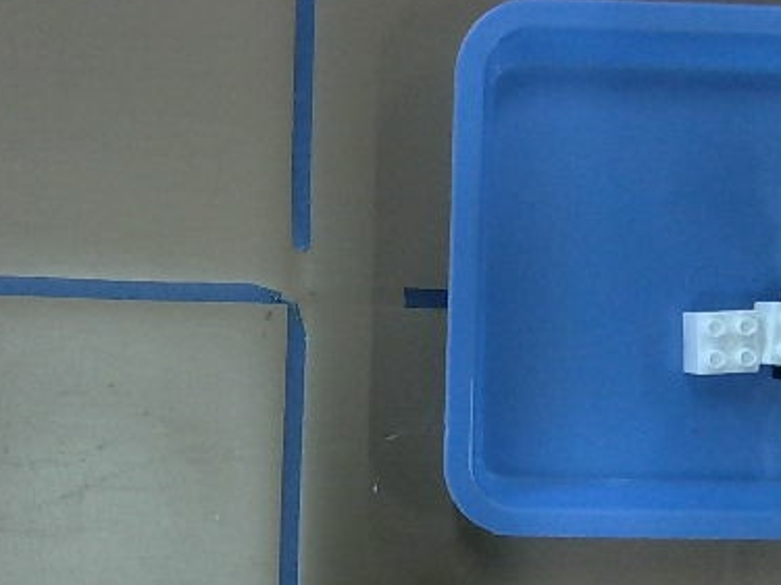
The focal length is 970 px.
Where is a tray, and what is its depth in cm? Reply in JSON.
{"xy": [694, 28], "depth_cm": 47.1}
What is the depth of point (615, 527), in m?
0.492
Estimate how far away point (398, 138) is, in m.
0.503
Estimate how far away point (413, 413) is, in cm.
51.5
